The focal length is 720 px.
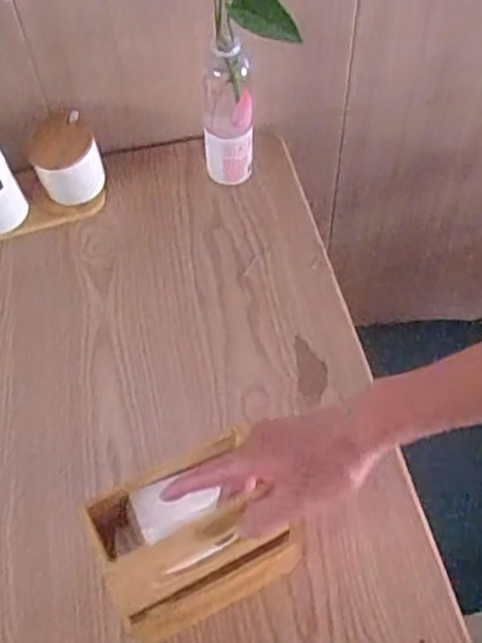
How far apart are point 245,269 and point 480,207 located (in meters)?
0.456

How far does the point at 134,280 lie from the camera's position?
82.4 centimetres

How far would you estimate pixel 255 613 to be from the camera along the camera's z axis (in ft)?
2.122

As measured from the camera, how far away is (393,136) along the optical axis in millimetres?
979

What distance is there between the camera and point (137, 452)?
0.724 meters

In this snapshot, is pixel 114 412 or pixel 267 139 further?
pixel 267 139

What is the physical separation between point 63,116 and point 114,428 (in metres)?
0.365

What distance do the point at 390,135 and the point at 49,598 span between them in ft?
2.295

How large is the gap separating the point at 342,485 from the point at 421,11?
570 millimetres

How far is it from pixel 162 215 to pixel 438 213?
0.465 m

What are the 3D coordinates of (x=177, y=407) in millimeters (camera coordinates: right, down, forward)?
(-65, 88, 749)

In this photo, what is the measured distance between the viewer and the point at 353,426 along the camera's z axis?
513mm

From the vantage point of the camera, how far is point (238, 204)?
88.1 cm

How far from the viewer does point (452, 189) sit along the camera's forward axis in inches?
42.39

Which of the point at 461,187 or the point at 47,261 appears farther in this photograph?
the point at 461,187

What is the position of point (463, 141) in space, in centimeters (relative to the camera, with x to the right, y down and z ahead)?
(31.0, -25.2, 100.9)

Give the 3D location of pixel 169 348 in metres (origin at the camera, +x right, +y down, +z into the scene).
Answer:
(-0.078, 0.028, 0.787)

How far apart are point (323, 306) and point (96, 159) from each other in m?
0.312

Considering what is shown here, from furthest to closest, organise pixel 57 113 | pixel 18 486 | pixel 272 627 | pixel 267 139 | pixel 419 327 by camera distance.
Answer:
pixel 419 327
pixel 267 139
pixel 57 113
pixel 18 486
pixel 272 627

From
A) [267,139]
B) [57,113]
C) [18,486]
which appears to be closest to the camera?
[18,486]

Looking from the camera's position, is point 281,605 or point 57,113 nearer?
point 281,605

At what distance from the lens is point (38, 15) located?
0.753m

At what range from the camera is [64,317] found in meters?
0.796
